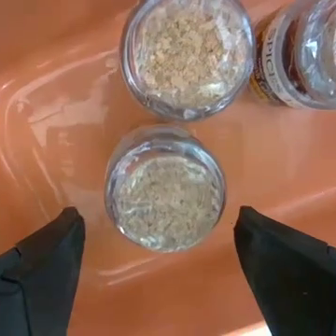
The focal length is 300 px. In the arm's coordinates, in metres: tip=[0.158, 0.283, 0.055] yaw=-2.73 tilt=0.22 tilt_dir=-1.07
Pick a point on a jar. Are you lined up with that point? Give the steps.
Jar: at (165, 190)
Spot straight below the gripper: (158, 223)
Offset right in the picture ≈ 0.001 m
Offset up in the picture ≈ 0.016 m
Picture right, in the arm's axes = (cos(yaw), sin(yaw)) = (cos(-2.73), sin(-2.73)) = (-0.916, -0.400)
Picture up, in the arm's axes = (-sin(yaw), cos(yaw)) = (0.400, -0.916)
Move = offset right × picture right + offset up × picture up = 0.001 × (-0.916, -0.400) + 0.016 × (0.400, -0.916) = (0.005, -0.015) m
New position = tip + move = (0.158, 0.283) + (0.005, -0.015) = (0.163, 0.268) m
Distance to move = √(0.005² + (-0.015)²) = 0.016 m
Lined up (within 0.02 m)? 0.016 < 0.02, so yes
